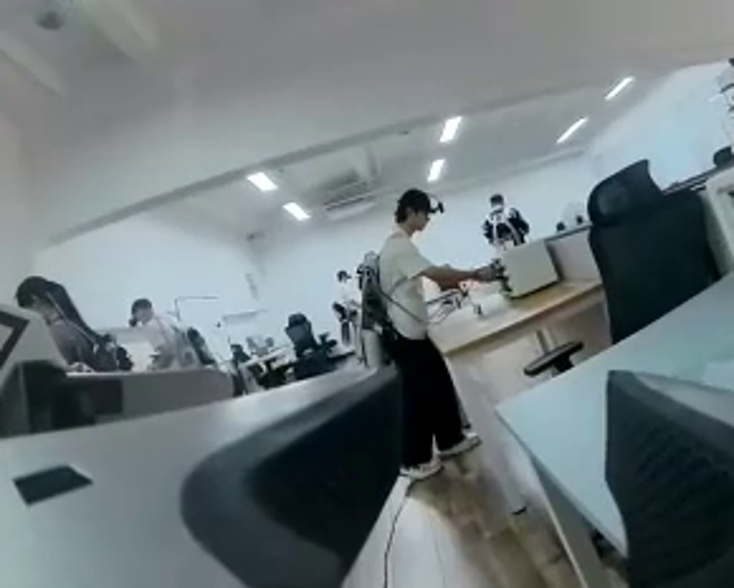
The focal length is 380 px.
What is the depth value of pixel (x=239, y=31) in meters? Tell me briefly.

Its depth is about 2.66 metres.

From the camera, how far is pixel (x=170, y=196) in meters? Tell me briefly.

Maybe 2.80 metres.

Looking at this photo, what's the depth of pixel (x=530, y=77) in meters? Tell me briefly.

About 2.45 metres from the camera.

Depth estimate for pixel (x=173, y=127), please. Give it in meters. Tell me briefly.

I'd estimate 2.73 metres.

